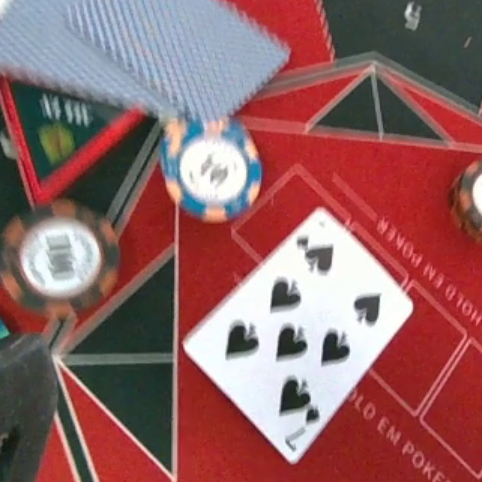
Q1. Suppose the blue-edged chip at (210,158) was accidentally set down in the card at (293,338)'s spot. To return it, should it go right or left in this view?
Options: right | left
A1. left

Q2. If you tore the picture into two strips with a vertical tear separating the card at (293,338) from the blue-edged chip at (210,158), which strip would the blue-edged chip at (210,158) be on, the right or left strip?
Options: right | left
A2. left

